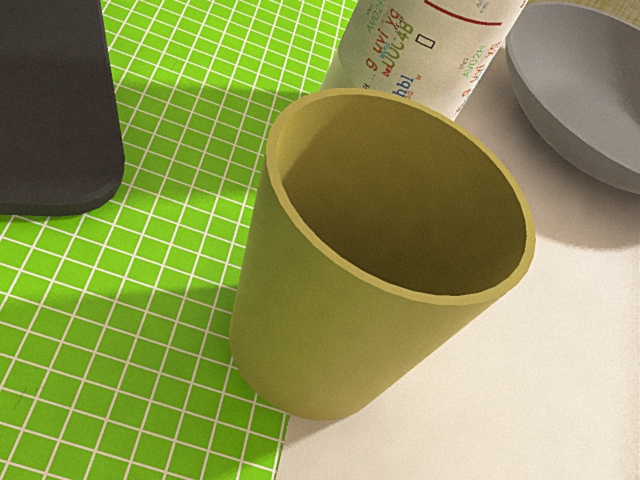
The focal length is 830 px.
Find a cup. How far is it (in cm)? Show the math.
Location: (383, 221)
Opposite edges: (229, 334), (474, 137)
Span in pixels = sqrt((474 - 229)^2 + (334 - 137)^2) = 314 px
Real span: about 10.3 cm
Distance = focal length * real span / span in pixels = 830 * 10.3 / 314 = 27.2 cm
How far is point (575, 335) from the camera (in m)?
0.350
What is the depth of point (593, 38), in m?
0.486
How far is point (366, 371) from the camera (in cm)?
24.6
